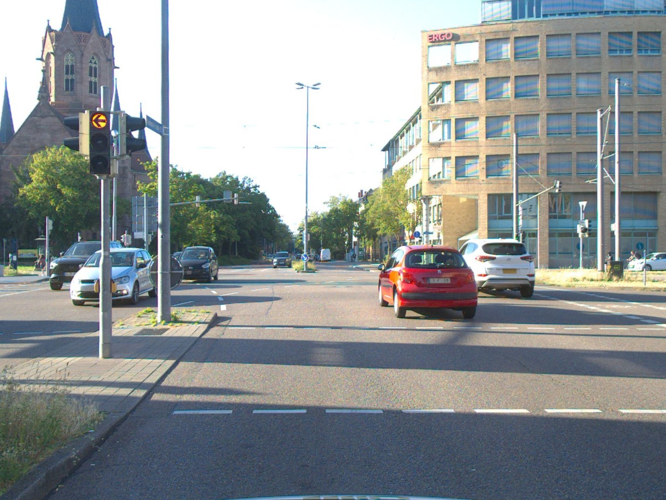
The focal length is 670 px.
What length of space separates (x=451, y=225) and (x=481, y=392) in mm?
70071

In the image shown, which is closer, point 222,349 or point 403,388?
point 403,388

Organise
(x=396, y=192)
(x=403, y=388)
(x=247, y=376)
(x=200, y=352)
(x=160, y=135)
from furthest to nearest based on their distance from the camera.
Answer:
(x=396, y=192)
(x=160, y=135)
(x=200, y=352)
(x=247, y=376)
(x=403, y=388)

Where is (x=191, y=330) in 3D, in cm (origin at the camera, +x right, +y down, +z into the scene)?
(-252, 137, 1194)

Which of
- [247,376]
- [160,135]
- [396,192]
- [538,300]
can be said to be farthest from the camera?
[396,192]

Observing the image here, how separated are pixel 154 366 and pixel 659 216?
6361cm

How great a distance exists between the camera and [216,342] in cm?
1055

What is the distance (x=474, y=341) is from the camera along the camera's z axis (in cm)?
1079

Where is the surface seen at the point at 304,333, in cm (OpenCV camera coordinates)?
(-51, 139, 1181)

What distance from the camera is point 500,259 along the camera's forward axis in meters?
18.7

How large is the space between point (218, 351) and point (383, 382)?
3.03 m

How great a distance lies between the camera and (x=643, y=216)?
6319 centimetres

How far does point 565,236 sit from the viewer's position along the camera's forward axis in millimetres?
63641

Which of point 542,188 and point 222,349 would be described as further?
point 542,188

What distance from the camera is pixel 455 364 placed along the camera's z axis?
877 cm

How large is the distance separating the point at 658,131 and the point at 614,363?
2412 inches

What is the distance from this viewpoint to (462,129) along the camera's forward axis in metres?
65.3

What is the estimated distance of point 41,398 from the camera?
5418 millimetres

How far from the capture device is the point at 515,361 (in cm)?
897

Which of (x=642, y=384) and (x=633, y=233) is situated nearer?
(x=642, y=384)

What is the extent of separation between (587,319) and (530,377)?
265 inches

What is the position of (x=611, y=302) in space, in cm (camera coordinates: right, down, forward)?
(744, 133, 1811)

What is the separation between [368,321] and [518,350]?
13.5 ft
